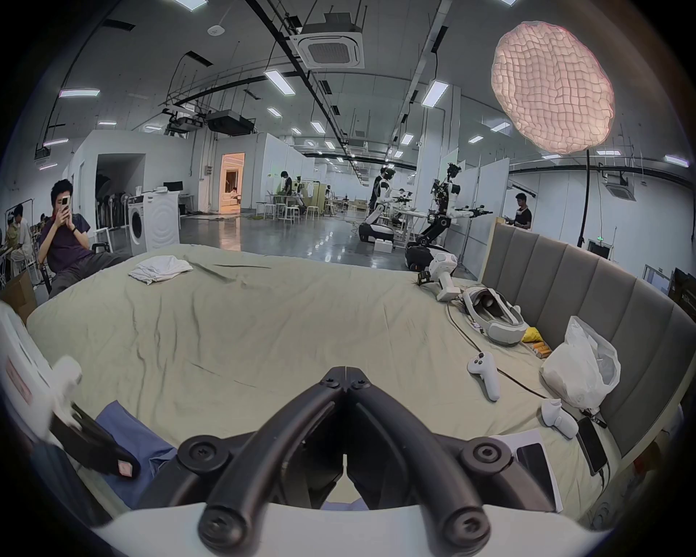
**Give me the depth of the spot at pixel (235, 279).
a. 66 cm b. 39 cm**
a. 66 cm

**Give me the depth of the spot at pixel (284, 217).
a. 923 cm b. 319 cm c. 542 cm**
c. 542 cm

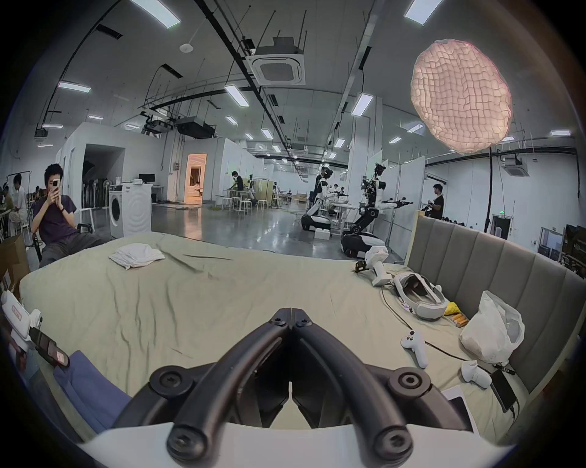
**Give me the depth of the spot at pixel (266, 367).
a. 4 cm b. 6 cm**
b. 6 cm

**Give me the depth of the spot at pixel (203, 134).
a. 247 cm b. 564 cm c. 373 cm d. 163 cm**
b. 564 cm

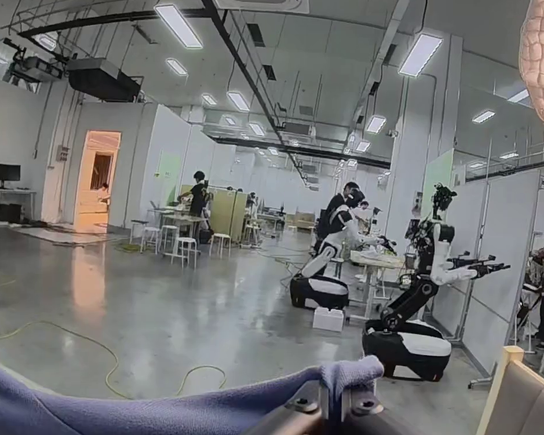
**Give me the depth of the spot at pixel (164, 275).
a. 434 cm b. 787 cm**
a. 434 cm

**Give me the depth of the spot at pixel (440, 110).
a. 518 cm b. 300 cm**
a. 518 cm

